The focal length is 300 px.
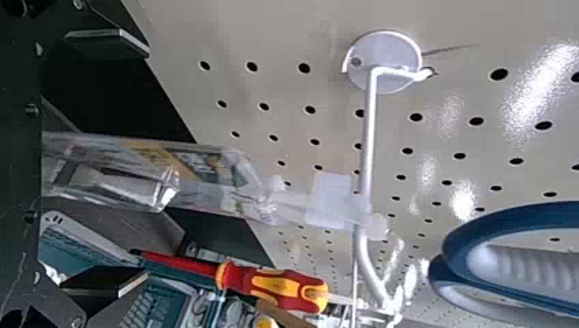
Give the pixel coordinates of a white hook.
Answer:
(369,137)

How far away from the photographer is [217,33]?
14.5cm

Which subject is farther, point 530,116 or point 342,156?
point 342,156

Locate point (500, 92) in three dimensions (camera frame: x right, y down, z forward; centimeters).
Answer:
(9.6, -3.2, 13.3)

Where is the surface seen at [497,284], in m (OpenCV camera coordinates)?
(0.057, 0.033, 0.080)

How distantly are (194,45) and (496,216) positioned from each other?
151mm

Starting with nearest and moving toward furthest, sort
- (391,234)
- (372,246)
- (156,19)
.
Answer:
(156,19), (391,234), (372,246)

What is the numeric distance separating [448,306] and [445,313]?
0.157 feet

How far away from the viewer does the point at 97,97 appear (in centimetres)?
32.6

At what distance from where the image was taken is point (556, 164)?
15.9 cm

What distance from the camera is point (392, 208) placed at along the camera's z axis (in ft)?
0.79

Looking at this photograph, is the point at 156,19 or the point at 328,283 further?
the point at 328,283

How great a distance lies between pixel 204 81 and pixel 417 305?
1.541ft

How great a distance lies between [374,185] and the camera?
0.22 m

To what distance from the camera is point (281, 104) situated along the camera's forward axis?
175 millimetres

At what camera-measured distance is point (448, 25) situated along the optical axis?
0.378 feet

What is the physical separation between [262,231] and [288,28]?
10.82 inches

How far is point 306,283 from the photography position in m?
0.25

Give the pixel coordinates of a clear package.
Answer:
(157, 175)
